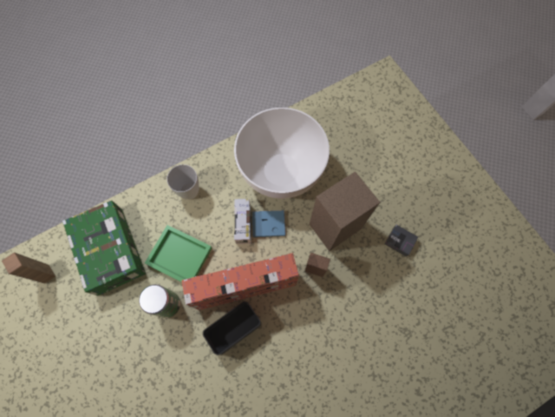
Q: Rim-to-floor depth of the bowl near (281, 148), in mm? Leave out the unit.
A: 127
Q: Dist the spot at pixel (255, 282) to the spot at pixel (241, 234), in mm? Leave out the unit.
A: 175
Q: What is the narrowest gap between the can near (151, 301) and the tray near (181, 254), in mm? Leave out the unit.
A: 30
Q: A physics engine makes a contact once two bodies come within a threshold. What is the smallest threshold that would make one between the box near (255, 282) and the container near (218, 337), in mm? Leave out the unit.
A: 13
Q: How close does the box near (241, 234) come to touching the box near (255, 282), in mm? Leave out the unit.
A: 81
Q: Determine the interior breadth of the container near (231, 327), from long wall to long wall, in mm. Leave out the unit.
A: 62
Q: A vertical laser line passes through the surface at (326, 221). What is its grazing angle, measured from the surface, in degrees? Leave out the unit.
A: 0
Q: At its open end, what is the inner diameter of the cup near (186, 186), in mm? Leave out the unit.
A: 74
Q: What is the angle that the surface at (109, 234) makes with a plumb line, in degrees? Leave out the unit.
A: 90
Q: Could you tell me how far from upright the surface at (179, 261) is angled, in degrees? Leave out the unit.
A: 90
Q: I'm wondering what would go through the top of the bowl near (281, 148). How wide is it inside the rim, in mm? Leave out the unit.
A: 229
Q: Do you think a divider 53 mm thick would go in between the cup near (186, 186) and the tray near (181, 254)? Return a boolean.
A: True
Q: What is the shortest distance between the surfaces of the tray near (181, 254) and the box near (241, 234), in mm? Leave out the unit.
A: 63
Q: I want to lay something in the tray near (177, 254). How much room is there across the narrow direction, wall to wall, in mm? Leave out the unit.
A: 94
